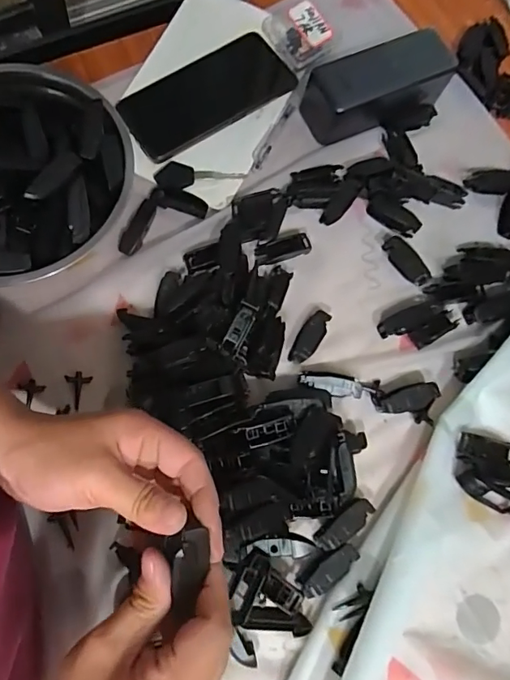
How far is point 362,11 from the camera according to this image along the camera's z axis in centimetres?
49.7

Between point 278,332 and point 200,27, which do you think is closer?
point 278,332

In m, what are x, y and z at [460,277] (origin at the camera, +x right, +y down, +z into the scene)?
(0.167, -0.053, 0.434)

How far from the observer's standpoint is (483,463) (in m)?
0.392

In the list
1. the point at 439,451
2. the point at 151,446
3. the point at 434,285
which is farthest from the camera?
the point at 434,285

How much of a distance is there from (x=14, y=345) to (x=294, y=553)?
0.873 feet

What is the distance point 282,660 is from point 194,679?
16.9cm

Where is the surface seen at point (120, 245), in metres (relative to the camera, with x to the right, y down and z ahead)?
(-0.123, -0.084, 0.408)

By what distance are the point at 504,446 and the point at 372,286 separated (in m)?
0.162

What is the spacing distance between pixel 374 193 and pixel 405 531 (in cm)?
28.4

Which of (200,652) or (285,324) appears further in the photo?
(285,324)

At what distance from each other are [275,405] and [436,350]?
152 millimetres

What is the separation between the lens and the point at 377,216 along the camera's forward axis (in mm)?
458

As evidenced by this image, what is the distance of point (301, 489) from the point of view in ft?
1.173

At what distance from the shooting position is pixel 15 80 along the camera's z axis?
0.386 metres

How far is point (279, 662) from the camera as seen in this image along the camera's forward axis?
1.145 ft

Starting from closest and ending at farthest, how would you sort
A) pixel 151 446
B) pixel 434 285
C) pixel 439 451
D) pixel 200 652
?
pixel 200 652 < pixel 151 446 < pixel 439 451 < pixel 434 285

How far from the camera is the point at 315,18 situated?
466mm

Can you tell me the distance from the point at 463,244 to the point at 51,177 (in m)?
0.360

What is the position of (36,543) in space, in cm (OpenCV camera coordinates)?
(-16.4, 15.1, 33.3)

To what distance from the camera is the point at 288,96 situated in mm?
472

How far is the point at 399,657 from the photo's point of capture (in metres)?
0.355

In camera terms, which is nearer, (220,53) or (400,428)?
(400,428)
